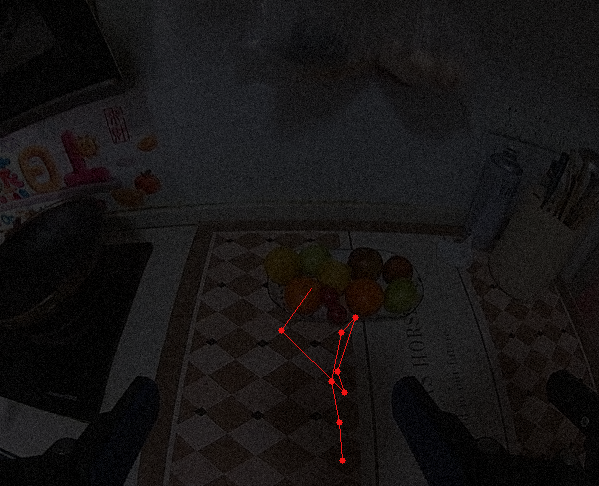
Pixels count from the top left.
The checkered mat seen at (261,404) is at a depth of 16.1 inches.
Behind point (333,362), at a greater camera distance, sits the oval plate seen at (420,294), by 2.8 inches.
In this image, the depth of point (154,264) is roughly 24.0 inches.
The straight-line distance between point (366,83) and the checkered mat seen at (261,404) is 21.7 inches.
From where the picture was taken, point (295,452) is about 14.1 inches away.
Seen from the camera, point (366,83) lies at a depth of 20.0 inches.
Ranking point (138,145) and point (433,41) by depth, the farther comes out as point (138,145).
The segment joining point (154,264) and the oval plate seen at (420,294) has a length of 20.5 inches.
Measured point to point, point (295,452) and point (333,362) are 6.0 inches apart.
